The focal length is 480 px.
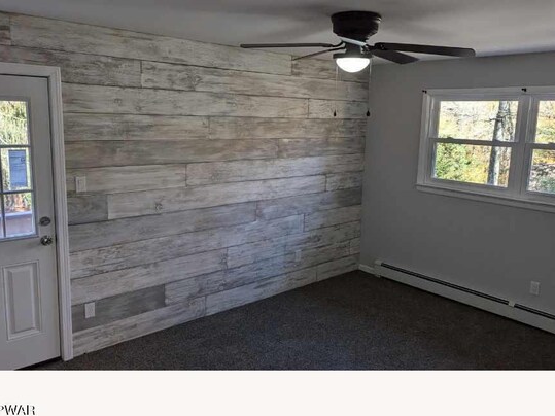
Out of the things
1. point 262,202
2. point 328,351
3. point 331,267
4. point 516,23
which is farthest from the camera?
point 331,267

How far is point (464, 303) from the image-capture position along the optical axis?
14.8 feet

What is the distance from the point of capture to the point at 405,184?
16.1 ft

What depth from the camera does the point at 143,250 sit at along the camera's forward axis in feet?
11.9

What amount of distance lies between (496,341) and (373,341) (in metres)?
0.98

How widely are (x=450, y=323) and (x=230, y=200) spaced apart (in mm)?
2135

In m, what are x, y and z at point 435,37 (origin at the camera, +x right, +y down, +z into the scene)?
(1.06, -1.15, 3.26)

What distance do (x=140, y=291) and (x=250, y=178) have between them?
131cm

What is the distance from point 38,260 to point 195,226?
3.87ft

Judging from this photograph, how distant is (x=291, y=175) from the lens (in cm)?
454

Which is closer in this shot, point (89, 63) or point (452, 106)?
point (89, 63)

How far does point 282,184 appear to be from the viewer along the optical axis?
14.7ft

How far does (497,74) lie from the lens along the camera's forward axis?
410cm

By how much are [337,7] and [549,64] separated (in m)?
2.22

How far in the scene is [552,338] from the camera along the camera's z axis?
385cm

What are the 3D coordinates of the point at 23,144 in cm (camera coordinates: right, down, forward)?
(-156, -39, 298)

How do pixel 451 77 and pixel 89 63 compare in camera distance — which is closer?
pixel 89 63

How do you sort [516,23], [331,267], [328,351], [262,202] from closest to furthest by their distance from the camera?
1. [516,23]
2. [328,351]
3. [262,202]
4. [331,267]

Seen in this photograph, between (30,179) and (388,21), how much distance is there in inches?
93.5

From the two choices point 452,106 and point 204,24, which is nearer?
point 204,24

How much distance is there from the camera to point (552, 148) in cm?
390

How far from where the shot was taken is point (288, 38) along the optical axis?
3422 mm

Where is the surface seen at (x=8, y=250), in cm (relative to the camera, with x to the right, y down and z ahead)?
(-167, 27, 301)
